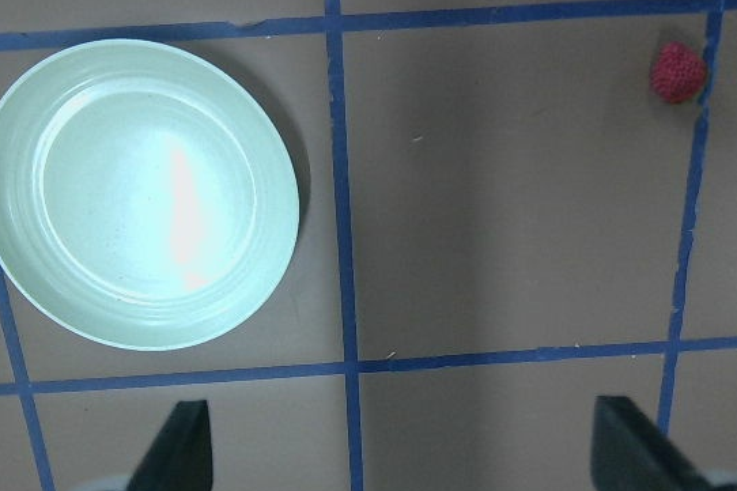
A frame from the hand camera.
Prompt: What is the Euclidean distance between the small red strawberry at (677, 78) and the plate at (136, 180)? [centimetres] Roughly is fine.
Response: 34 centimeters

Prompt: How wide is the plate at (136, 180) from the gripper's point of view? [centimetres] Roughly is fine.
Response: 20 centimeters

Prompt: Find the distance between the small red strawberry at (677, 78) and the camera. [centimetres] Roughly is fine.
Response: 38 centimeters

